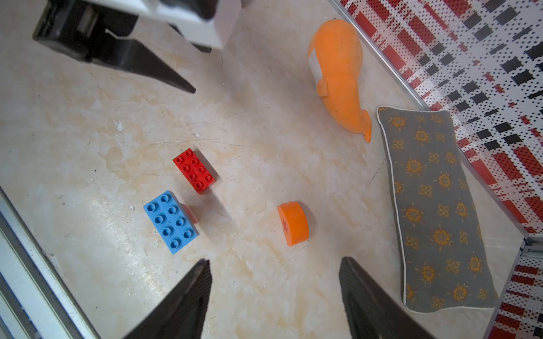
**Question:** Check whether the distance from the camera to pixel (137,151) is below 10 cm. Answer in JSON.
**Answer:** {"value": false}

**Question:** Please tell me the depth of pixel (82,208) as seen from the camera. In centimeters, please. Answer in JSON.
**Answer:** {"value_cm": 27.3}

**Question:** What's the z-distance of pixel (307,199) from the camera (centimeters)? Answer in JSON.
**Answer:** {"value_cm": 35.4}

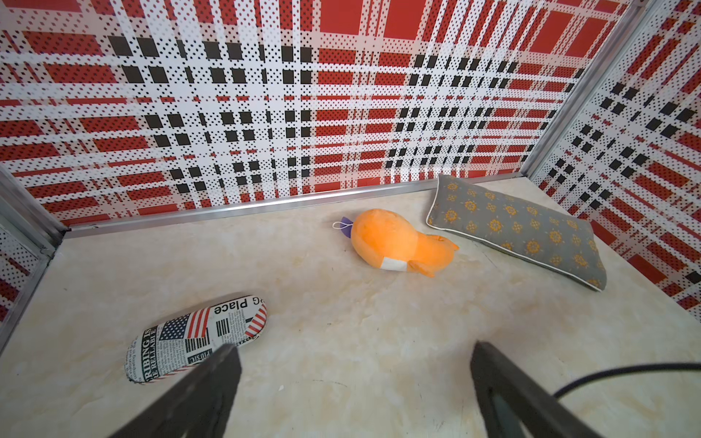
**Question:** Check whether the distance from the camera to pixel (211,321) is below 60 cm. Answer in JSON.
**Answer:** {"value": true}

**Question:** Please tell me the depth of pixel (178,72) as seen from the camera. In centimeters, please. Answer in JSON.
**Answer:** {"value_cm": 36.8}

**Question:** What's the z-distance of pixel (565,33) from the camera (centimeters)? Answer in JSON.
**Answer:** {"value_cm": 54.8}

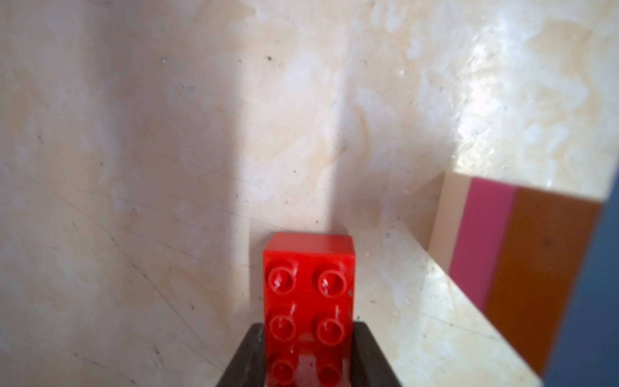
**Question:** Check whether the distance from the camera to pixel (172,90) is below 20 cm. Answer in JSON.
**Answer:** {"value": true}

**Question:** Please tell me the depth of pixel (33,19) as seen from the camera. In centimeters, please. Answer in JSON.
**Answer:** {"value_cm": 10.2}

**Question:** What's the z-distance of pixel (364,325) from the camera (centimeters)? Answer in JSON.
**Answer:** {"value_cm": 9.1}

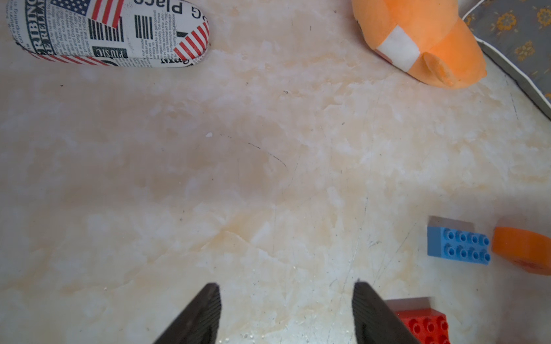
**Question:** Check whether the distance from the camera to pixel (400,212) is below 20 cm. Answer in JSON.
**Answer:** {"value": false}

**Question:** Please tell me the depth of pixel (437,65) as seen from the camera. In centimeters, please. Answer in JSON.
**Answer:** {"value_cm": 23.8}

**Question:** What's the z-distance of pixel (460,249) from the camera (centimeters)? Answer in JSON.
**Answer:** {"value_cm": 23.8}

